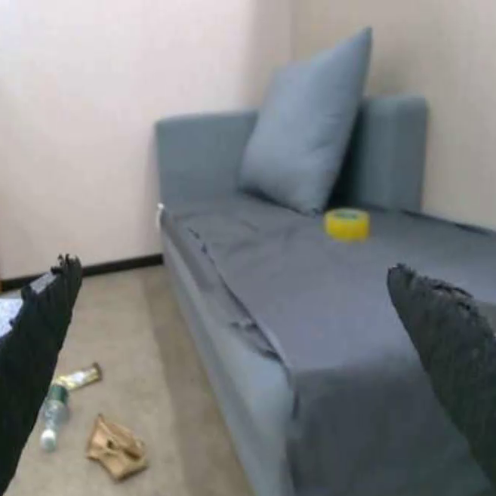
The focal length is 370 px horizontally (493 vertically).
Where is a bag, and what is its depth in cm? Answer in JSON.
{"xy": [115, 448], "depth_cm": 86.4}
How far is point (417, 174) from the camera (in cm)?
120.6
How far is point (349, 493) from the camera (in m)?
0.563
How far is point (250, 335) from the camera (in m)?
0.625
